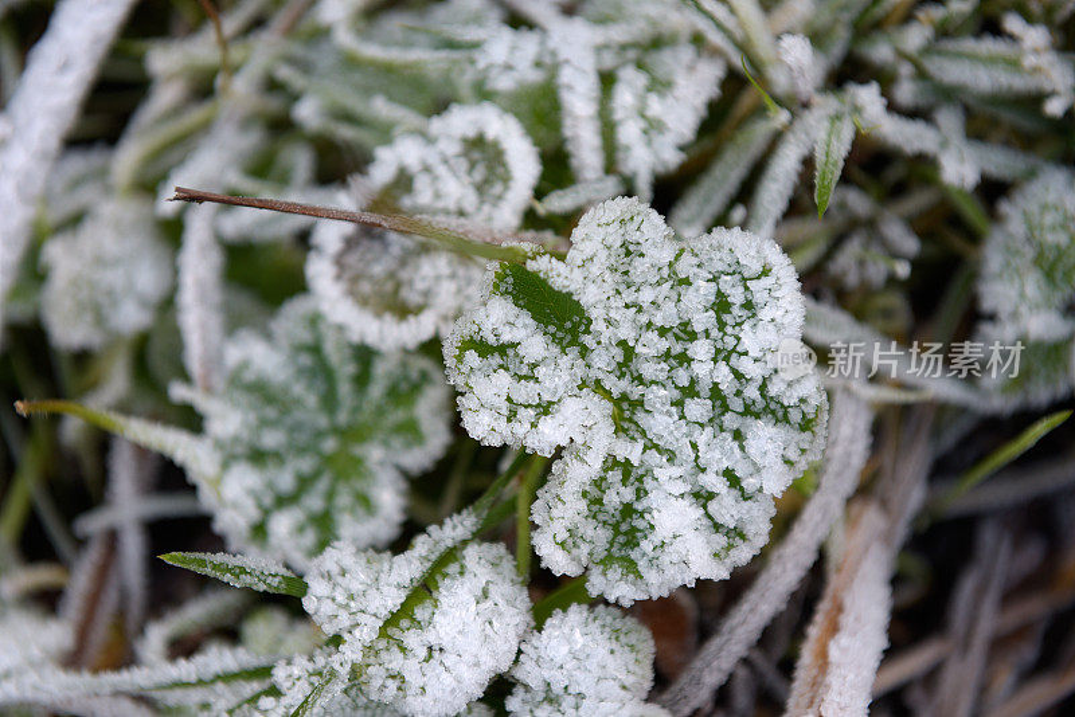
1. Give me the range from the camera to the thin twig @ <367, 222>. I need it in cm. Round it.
8 cm
